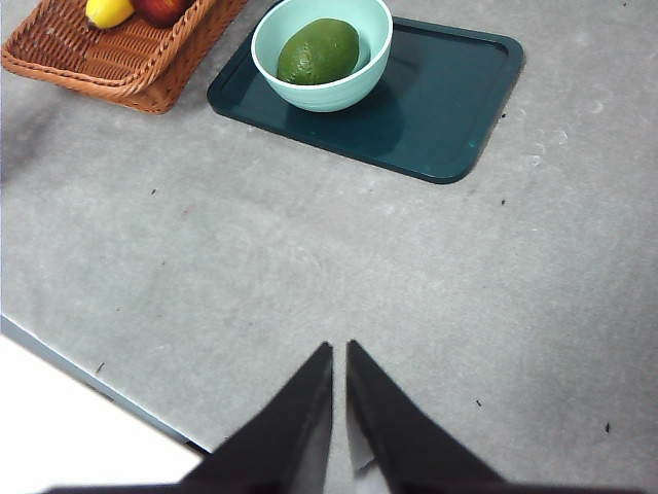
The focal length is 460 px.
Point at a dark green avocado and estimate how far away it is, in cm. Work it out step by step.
Pixel: (320, 53)
Endpoints: (281, 51), (358, 51)
Apparent size = 358 - 281 = 77 px
Physical size ≈ 6.6 cm
Distance from the camera = focal length × physical size / apparent size = 460 × 6.6 / 77 = 39.4 cm
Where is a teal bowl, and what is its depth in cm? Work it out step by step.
Pixel: (275, 39)
Endpoints: (251, 56), (388, 56)
Apparent size = 388 - 251 = 137 px
Physical size ≈ 11.3 cm
Distance from the camera = focal length × physical size / apparent size = 460 × 11.3 / 137 = 37.9 cm
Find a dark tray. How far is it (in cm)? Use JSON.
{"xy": [442, 93], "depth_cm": 41.2}
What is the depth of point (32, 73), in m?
0.432
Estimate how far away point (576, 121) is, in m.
0.378
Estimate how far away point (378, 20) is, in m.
0.392
